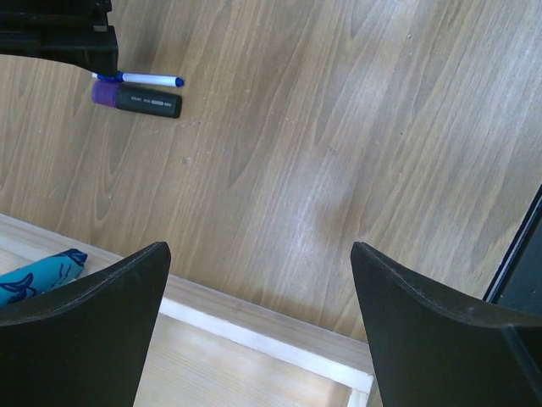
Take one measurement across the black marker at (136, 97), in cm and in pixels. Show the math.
Real span: about 2.5 cm
Edges: (134, 111), (138, 87)
Span in pixels = sqrt((138 - 134)^2 + (111 - 87)^2) = 24 px
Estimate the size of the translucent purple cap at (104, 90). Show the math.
Real span: about 2.5 cm
Edges: (102, 105), (106, 82)
Span in pixels = sqrt((106 - 102)^2 + (105 - 82)^2) = 23 px
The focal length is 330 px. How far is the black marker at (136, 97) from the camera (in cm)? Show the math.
Distance = focal length * real span / span in pixels = 330 * 2.5 / 24 = 34.4 cm
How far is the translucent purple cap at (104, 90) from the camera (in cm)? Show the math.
Distance = focal length * real span / span in pixels = 330 * 2.5 / 23 = 35.9 cm
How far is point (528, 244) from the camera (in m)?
0.26
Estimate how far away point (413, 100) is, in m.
0.28
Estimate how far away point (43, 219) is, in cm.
41.9
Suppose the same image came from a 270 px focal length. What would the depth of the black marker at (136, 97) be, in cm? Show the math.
Distance = focal length * real span / span in pixels = 270 * 2.5 / 24 = 28.1 cm
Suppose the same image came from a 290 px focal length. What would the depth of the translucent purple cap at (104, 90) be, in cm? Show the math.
Distance = focal length * real span / span in pixels = 290 * 2.5 / 23 = 31.5 cm
